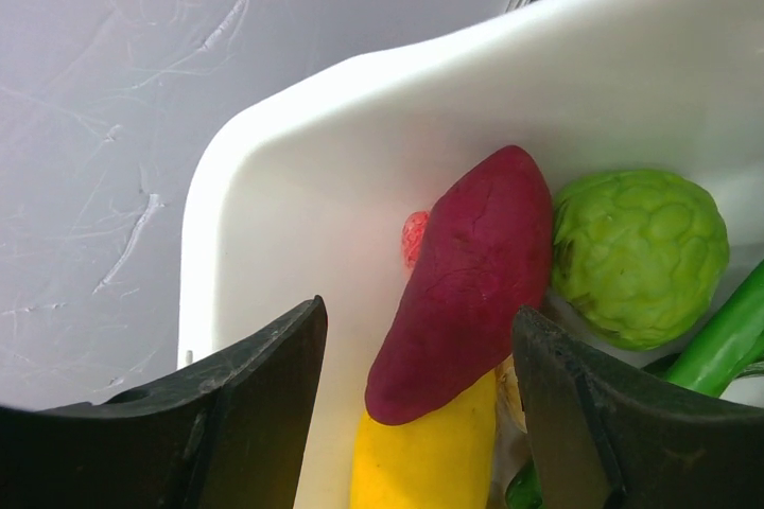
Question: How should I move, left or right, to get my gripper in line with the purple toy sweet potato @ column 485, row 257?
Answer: Right.

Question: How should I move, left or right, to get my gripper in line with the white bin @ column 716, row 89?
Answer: Right.

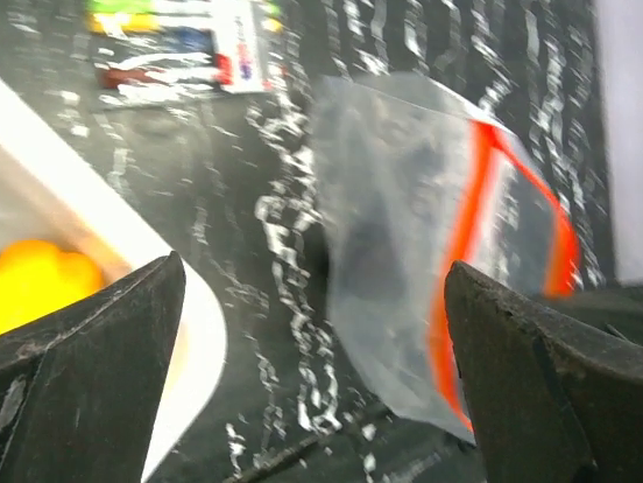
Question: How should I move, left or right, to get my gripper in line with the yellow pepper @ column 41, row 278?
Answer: Left.

